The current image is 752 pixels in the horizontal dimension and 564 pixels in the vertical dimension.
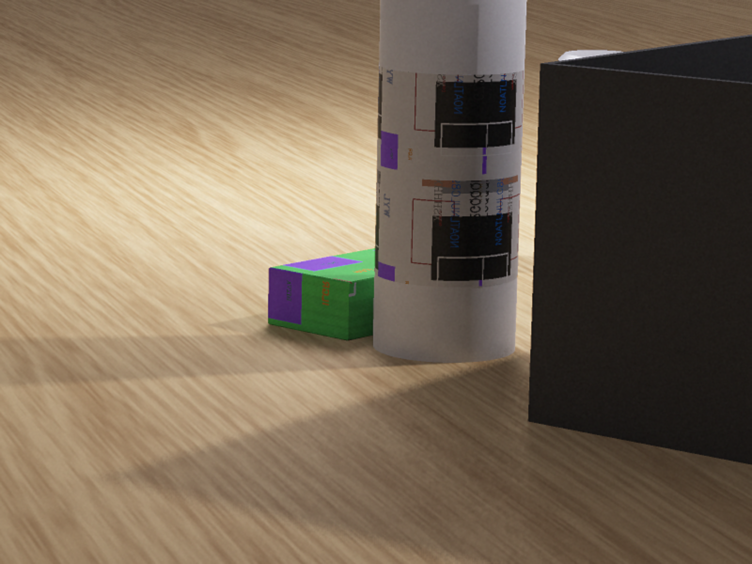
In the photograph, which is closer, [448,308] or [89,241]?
[448,308]

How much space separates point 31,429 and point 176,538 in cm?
18.6

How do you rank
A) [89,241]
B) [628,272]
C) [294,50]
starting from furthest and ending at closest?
[294,50] > [89,241] > [628,272]

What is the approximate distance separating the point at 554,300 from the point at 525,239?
1.666 ft

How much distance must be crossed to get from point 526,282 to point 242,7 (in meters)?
1.85

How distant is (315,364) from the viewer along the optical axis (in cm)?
134.2

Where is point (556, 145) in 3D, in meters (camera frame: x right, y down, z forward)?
(0.083, -0.063, 1.201)

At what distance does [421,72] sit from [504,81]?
1.71 inches

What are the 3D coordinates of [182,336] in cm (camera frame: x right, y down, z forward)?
(-10.4, 3.0, 140.0)

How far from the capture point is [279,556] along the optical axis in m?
1.01

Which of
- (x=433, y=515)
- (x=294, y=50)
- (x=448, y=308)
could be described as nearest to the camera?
(x=433, y=515)

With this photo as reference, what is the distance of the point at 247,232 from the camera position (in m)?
1.72

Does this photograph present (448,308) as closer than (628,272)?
No

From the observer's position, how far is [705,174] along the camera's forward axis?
3.794ft

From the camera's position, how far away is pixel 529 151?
212.3 centimetres

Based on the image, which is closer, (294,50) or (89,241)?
(89,241)

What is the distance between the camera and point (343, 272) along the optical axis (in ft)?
4.66

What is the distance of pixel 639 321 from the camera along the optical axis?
1188mm

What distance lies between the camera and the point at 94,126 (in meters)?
2.22

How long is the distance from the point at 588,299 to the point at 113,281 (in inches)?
16.88

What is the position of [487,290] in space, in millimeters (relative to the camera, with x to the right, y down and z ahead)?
(58, 5, 1352)

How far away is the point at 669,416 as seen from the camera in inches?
46.66

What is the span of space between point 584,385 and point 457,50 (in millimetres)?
207
